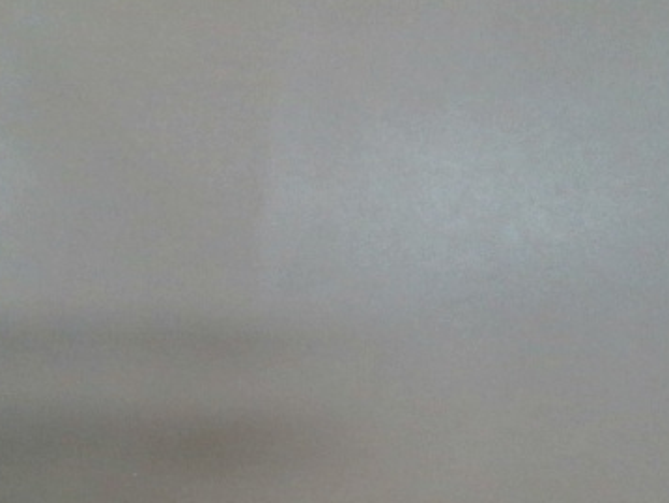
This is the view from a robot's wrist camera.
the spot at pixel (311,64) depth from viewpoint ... 58.2 cm
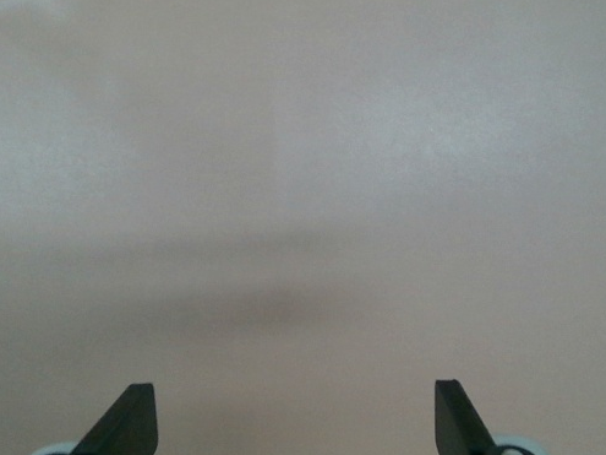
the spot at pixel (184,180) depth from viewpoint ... 63.1 cm
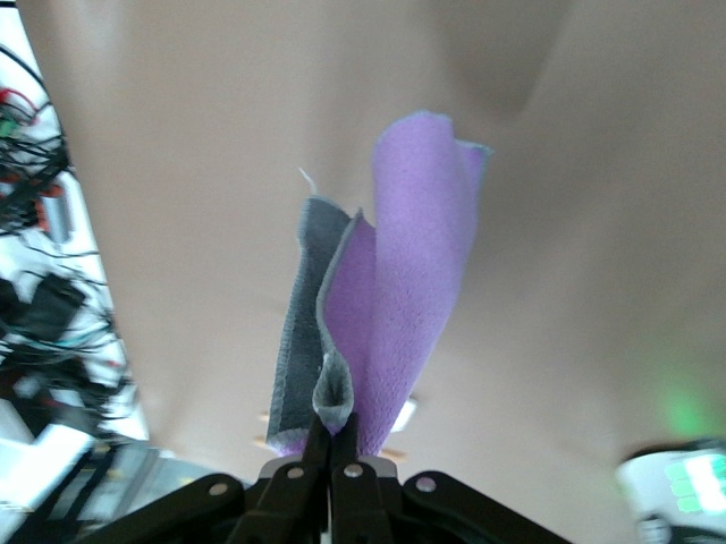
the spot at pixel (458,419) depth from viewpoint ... 77.2 cm
